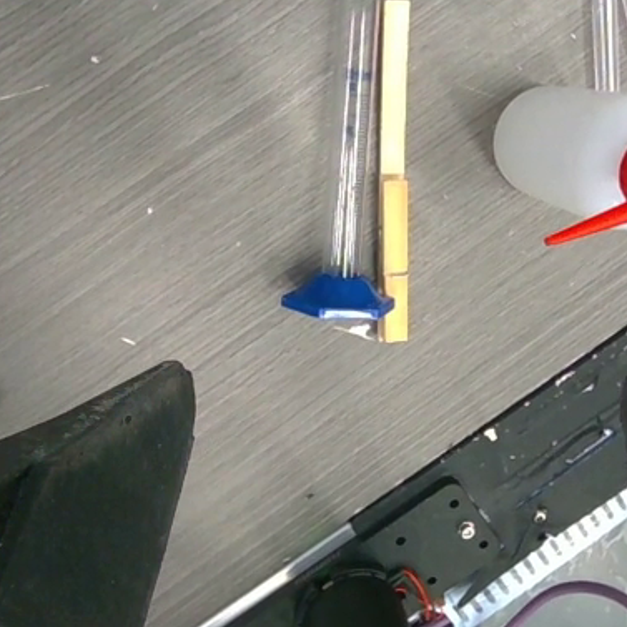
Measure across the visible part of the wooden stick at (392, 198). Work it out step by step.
Physical size ≈ 17.3 cm
Opposite edges: (392, 341), (394, 0)
Size in pixels = √((394 − 392)² + (341 − 0)²) = 341 px
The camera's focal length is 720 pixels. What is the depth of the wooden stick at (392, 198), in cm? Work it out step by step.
Distance = focal length × physical size ÷ size in pixels = 720 × 17.3 ÷ 341 = 36.5 cm
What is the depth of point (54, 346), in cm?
35.9
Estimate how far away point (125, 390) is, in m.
0.122
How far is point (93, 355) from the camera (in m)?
0.366
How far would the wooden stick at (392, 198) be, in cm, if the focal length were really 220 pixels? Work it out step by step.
Distance = focal length × physical size ÷ size in pixels = 220 × 17.3 ÷ 341 = 11.2 cm
